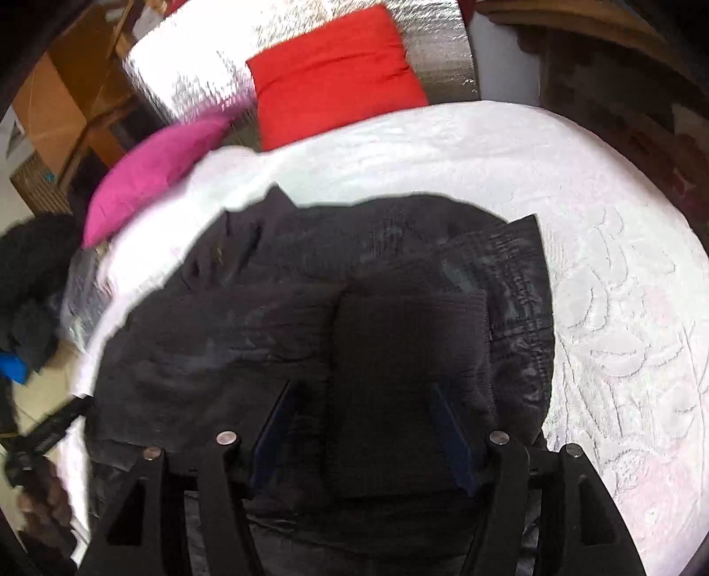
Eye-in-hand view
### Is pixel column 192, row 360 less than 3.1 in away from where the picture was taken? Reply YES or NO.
NO.

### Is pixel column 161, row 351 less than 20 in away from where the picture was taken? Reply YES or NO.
YES.

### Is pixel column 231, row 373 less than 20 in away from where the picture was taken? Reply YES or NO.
YES.

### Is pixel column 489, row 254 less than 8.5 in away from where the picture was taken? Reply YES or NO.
YES.

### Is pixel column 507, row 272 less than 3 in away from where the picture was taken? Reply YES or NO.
NO.

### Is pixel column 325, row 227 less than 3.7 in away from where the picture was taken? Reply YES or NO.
NO.

